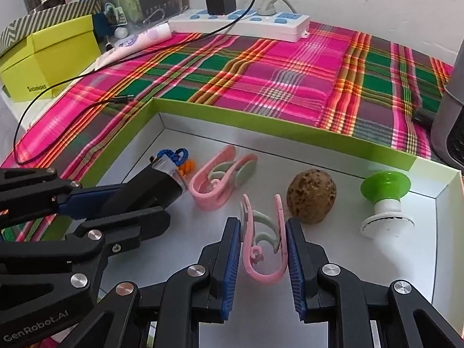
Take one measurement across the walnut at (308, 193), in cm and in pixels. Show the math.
True span ≈ 2.8 cm
Endpoints: (290, 182), (331, 208)
Span in the image = √((331 − 290)² + (208 − 182)²) = 49 px
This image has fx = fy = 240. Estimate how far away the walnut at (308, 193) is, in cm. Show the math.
Depth = focal length × true span / span in the image = 240 × 2.8 / 49 = 13.7 cm
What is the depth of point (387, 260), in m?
0.122
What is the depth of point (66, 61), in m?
0.290
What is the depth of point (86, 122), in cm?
22.6
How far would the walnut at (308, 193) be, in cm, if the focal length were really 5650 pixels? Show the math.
Depth = focal length × true span / span in the image = 5650 × 2.8 / 49 = 322.9 cm
